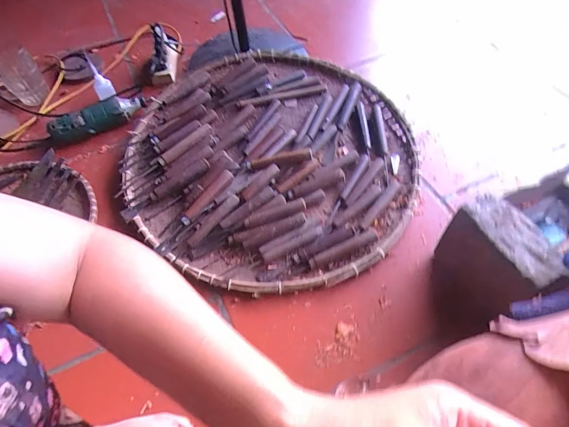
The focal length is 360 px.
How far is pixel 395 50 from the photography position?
0.95 metres

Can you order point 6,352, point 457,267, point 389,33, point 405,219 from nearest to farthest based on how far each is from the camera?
point 6,352 < point 457,267 < point 405,219 < point 389,33

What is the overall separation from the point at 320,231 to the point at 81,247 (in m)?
0.38

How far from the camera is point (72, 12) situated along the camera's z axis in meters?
0.98

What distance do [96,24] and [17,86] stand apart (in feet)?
1.08

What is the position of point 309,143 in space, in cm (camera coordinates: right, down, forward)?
(4.7, -13.3, 68.1)

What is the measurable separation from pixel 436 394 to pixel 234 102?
635 mm

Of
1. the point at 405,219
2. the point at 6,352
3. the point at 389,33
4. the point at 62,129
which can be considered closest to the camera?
the point at 6,352

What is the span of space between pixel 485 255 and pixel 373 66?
53.6cm

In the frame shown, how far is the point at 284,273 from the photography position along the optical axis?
54.9 cm

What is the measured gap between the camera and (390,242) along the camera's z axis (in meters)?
0.56

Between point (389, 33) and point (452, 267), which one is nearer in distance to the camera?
point (452, 267)

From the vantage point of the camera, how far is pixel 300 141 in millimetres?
680

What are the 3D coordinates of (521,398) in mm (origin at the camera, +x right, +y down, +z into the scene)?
(137, 107, 208)

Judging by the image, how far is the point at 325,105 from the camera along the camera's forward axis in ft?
2.32

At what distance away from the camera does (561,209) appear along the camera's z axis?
20.36 inches

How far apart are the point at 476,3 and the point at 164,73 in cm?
77.7

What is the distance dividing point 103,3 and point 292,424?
3.806 ft

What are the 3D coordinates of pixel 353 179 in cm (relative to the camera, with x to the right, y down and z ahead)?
(11.9, -5.9, 62.5)

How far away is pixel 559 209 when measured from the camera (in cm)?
51.6

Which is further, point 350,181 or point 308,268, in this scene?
point 350,181

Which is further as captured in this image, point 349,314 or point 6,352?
point 349,314

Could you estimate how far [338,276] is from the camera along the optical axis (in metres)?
0.53
